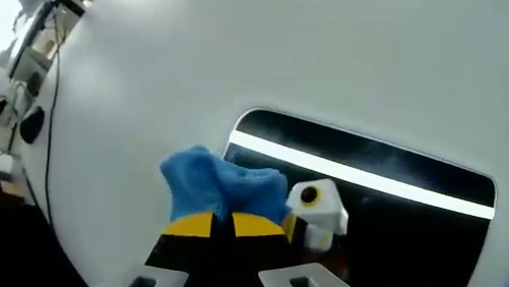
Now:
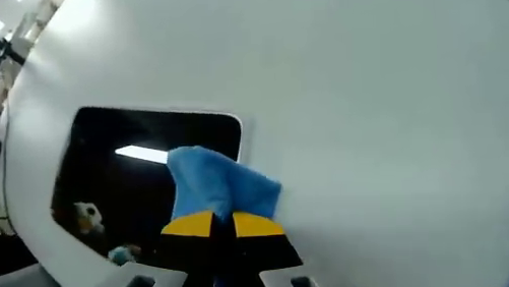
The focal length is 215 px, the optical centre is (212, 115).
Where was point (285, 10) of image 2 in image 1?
out of view
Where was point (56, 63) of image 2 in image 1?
[151, 13]
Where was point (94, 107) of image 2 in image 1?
[295, 115]
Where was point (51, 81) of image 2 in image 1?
[145, 39]
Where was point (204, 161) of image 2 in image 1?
moved
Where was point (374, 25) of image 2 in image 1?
out of view
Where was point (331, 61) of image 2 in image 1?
out of view
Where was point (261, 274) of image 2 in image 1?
on the gripper
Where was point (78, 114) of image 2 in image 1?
[246, 118]
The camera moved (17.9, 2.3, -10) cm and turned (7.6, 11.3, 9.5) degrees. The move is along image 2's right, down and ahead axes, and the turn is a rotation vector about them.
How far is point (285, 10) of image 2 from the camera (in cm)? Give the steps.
In image 1: out of view, so can't triangulate
Depth ≈ 21.8 cm
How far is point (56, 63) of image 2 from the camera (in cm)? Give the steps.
In image 1: (151, 13)
Lens distortion: too large to triangulate
Depth ≈ 36.9 cm
